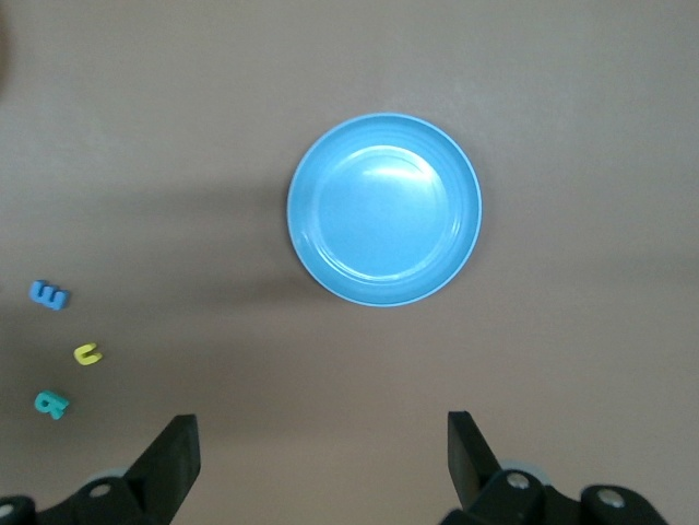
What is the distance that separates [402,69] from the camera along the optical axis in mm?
423

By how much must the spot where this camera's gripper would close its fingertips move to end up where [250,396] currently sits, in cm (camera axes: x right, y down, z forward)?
(-11.2, 10.0, 34.7)

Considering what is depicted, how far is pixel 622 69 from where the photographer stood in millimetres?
419

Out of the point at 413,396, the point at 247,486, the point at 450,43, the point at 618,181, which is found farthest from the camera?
the point at 247,486

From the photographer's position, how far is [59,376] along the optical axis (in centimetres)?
50.9

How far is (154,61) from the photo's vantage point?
42.5cm

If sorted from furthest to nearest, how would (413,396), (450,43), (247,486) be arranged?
(247,486), (413,396), (450,43)

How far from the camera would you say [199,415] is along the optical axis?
1.700ft

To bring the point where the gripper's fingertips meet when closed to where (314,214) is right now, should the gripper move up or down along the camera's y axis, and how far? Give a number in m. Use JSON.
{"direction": "up", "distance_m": 0.112}

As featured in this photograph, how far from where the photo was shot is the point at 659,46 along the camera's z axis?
1.355ft

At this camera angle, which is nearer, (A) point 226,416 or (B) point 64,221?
(B) point 64,221

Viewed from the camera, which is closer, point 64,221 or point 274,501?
point 64,221

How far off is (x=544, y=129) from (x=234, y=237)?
1.142ft

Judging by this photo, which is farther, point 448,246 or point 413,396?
point 413,396

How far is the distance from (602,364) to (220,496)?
1.656ft

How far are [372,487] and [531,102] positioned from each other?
490 mm

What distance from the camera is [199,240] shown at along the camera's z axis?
0.47 m

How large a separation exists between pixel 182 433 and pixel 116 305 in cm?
41.5

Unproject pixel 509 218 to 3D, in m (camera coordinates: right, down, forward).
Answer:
(0.170, -0.050, 0.456)

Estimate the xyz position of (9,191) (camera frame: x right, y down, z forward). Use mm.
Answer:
(-375, -79, 458)

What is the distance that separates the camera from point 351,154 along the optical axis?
437 millimetres

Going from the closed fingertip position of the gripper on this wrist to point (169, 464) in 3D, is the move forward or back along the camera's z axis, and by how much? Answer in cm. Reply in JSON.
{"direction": "back", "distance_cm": 3.9}

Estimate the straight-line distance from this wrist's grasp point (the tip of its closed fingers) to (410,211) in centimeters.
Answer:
31.8

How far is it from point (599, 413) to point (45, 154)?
69.9cm

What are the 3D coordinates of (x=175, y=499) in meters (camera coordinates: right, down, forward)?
(-0.054, 0.072, 0.129)

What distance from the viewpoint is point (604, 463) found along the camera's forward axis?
52.6cm

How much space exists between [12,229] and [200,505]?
408 millimetres
